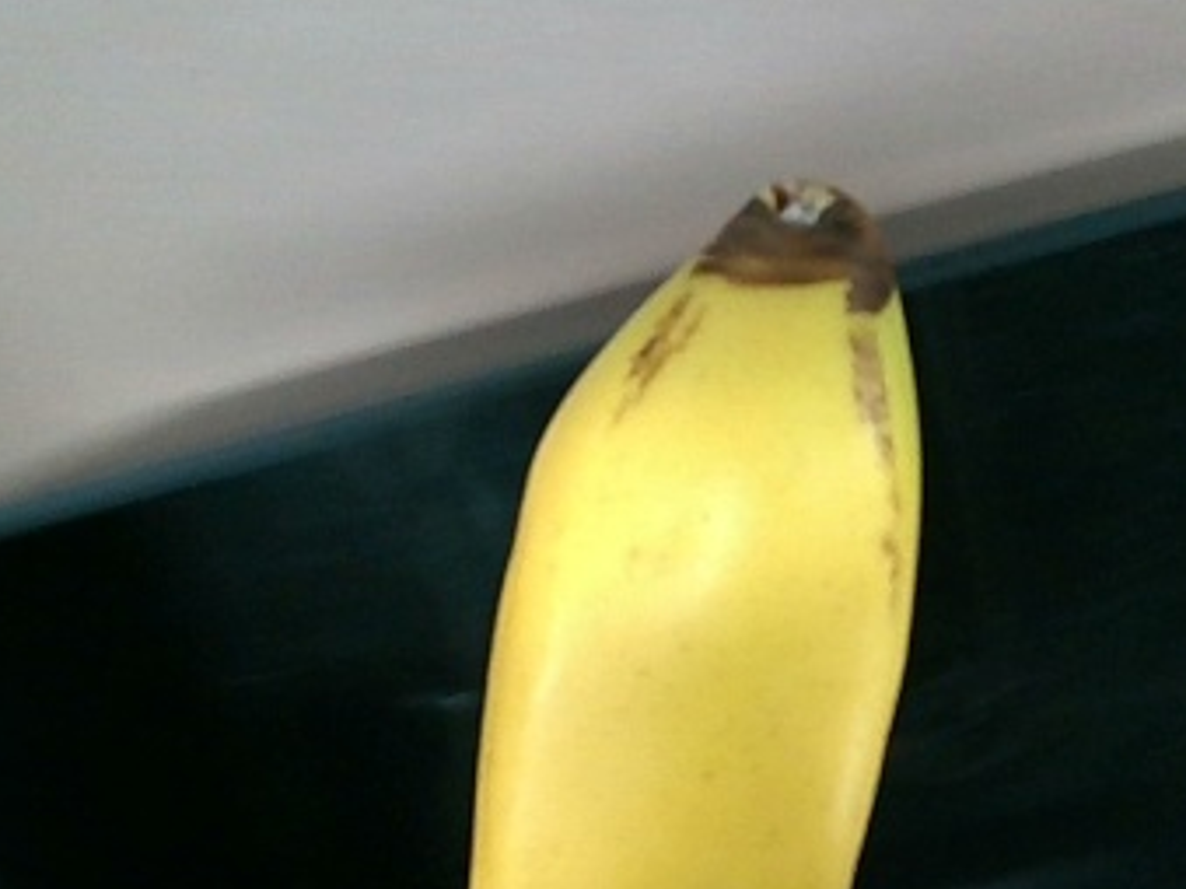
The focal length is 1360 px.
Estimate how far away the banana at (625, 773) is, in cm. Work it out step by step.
Actual size ≈ 3.3 cm
Opposite edges: (481, 749), (867, 814)
Size in the image = sqrt((867 - 481)^2 + (814 - 749)^2) = 391 px
Depth = focal length * actual size / size in the image = 1360 * 3.3 / 391 = 11.5 cm
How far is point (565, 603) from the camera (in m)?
0.107
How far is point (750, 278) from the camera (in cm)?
11.1
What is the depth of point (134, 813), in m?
0.261
